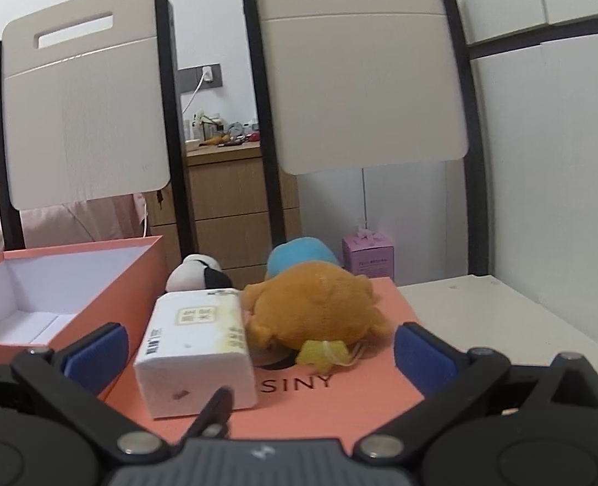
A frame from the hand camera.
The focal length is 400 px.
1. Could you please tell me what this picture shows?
It shows a gripper's view of soft toys and a white paper-wrapped pack resting on a coral-coloured surface, with chairs behind them.
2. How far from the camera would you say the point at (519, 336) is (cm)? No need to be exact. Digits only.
42
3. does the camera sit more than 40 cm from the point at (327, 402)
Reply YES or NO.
NO
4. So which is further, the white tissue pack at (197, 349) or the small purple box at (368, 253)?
small purple box
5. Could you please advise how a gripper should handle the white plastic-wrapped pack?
Please grip it gently by its sides so that the soft pack isn't crushed.
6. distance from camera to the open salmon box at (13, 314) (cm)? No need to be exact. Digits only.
56
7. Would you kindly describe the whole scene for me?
Several items sit close together on a coral-coloured surface in an indoor room, with an open box of a similar colour to the left. Behind them are pale chair backs with dark frames, and further back there is a wooden drawer unit with assorted small items on top. The gripper's dark parts are visible along the bottom of the view.
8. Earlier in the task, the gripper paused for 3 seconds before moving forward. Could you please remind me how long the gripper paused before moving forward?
The gripper paused for 3 seconds.
